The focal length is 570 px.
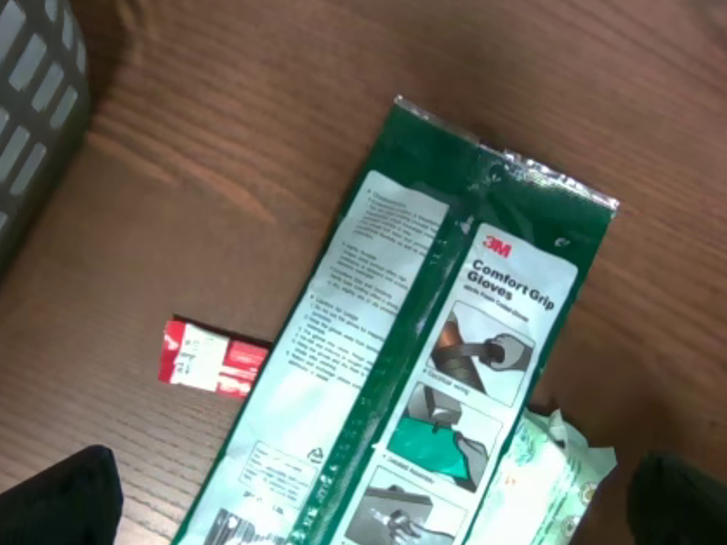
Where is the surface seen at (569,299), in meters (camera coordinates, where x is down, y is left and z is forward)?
(0.015, -0.113, 0.307)

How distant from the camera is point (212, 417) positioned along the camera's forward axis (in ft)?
1.001

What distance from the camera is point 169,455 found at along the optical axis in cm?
30.0

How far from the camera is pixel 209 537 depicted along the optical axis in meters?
0.281

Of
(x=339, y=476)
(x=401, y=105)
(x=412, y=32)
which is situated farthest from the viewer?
(x=412, y=32)

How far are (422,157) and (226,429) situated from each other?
0.608ft

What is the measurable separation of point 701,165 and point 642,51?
0.084m

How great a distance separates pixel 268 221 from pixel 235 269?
3.3 centimetres

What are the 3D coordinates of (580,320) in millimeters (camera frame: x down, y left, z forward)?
(29, -130, 335)

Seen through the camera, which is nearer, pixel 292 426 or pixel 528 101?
pixel 292 426

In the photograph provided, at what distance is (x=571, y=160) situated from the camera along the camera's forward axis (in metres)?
0.349

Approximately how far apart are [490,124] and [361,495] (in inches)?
8.95

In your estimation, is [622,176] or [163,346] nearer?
[163,346]

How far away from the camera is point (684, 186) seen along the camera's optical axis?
1.166ft

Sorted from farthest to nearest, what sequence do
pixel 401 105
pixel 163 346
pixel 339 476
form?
1. pixel 401 105
2. pixel 163 346
3. pixel 339 476

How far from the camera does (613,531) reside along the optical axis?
0.321 metres

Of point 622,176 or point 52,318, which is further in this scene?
point 622,176

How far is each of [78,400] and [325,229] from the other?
16.1 centimetres

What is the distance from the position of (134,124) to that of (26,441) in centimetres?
18.1

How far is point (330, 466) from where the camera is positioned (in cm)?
28.6

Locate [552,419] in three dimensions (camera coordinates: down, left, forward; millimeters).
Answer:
(81, -104, 307)

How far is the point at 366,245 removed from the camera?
0.308m

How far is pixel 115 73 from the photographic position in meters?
0.324
